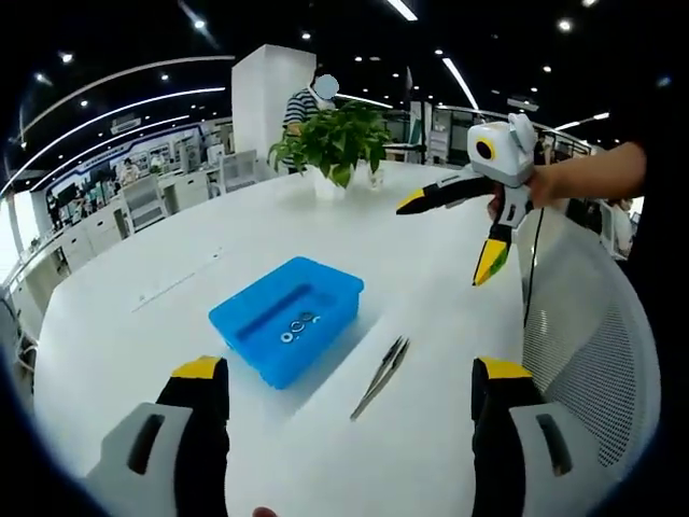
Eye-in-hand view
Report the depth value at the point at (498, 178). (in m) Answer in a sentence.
Measured from the camera, the point at (498, 178) is 0.210 m away.

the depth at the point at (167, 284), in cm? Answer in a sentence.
Seen from the camera, the point at (167, 284) lies at a depth of 35.5 cm.

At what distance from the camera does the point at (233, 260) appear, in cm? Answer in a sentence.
The point at (233, 260) sits 43.8 cm from the camera.

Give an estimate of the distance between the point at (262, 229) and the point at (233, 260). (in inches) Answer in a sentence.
The distance of the point at (262, 229) from the point at (233, 260) is about 6.0 in.

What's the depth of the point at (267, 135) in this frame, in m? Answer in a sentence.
The range from the camera to the point at (267, 135) is 2.638 m.

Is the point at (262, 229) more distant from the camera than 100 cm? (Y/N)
N

